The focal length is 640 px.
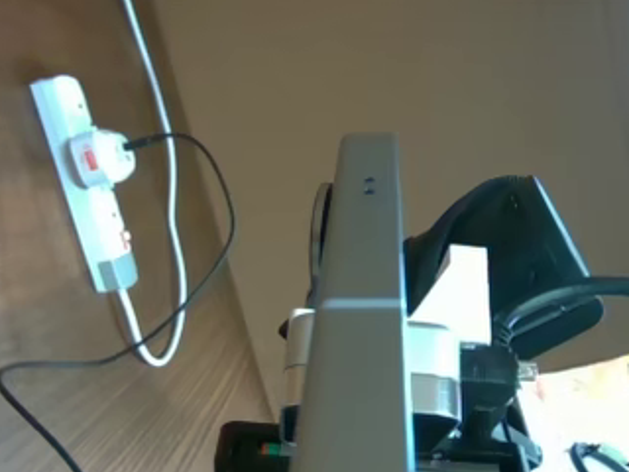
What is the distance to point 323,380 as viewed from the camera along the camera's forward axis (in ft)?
0.26

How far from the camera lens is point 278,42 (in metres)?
0.95

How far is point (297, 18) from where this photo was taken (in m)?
0.94

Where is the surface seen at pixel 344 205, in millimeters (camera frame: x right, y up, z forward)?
(6, 5, 114)

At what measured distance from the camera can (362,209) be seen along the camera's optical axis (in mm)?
113

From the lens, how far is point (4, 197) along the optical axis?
52.3 centimetres

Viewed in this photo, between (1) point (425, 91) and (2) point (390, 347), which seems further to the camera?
(1) point (425, 91)

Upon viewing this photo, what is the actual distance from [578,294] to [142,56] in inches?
30.66

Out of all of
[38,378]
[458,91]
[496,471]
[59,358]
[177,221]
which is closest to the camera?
[496,471]

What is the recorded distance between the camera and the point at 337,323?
0.286 feet

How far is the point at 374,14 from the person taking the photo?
932 millimetres

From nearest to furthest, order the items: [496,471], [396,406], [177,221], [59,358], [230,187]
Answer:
[396,406] < [496,471] < [59,358] < [177,221] < [230,187]

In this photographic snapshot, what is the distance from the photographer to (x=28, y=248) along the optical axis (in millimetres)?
537

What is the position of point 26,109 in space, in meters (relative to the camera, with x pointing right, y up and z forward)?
(-0.249, 0.109, 0.586)

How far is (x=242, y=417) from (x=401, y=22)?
619mm

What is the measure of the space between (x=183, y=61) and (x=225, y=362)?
445mm

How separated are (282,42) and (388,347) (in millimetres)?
921

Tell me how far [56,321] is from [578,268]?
0.45m

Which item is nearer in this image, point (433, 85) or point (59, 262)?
point (59, 262)

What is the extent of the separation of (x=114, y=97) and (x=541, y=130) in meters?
0.60

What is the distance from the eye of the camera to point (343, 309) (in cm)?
9.0

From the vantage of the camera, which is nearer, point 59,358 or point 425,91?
point 59,358

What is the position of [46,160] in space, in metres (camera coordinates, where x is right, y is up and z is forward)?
(-0.238, 0.066, 0.596)
